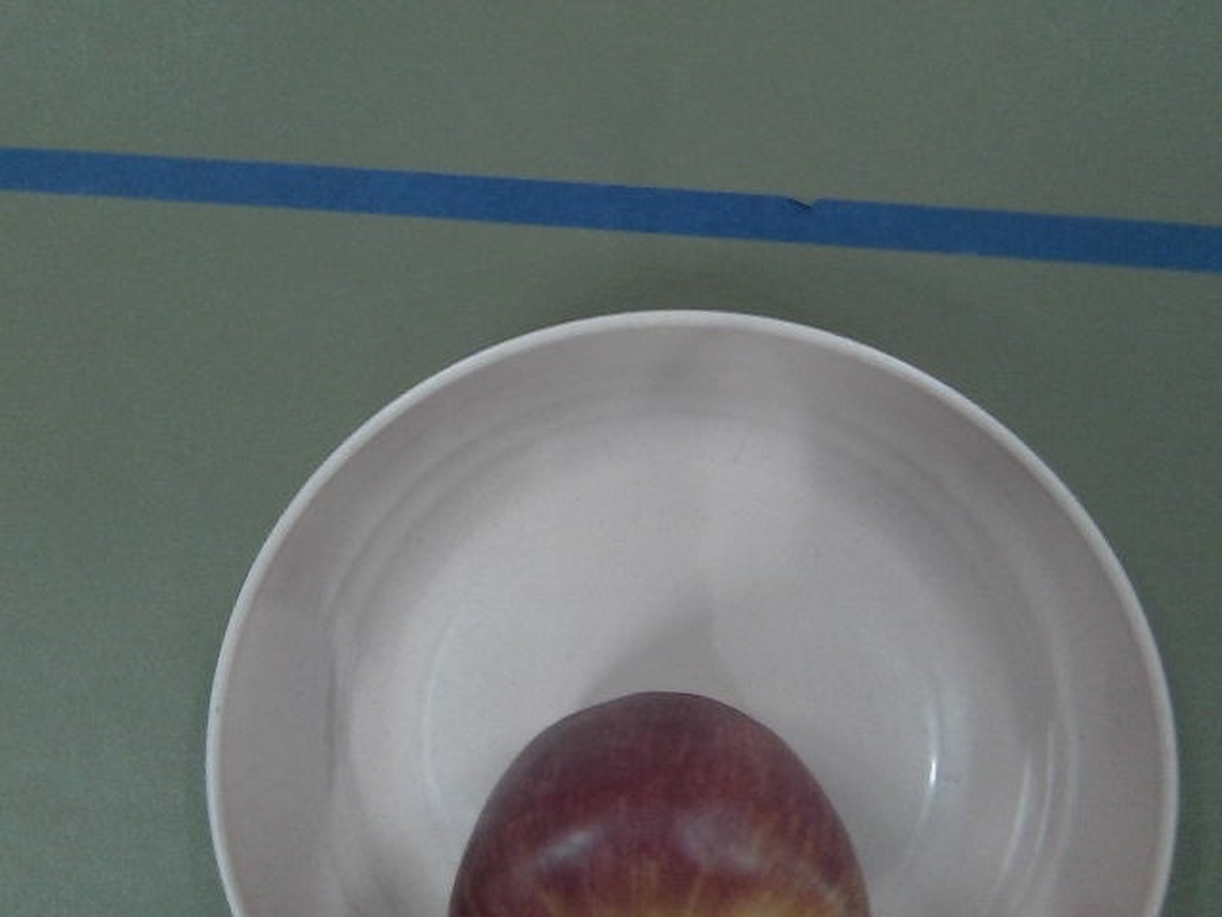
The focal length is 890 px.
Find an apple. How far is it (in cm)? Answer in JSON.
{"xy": [655, 803], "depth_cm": 14.9}
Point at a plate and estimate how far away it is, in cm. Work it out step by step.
Pixel: (745, 511)
Edges: (233, 614), (1140, 614)
Span in pixels = 1140 - 233 = 907 px
Actual span ~ 17.2 cm
Distance from the camera = focal length * actual span / span in pixels = 890 * 17.2 / 907 = 16.9 cm
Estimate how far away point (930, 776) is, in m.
0.190
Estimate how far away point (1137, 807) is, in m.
0.174
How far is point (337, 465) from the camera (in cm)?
16.5
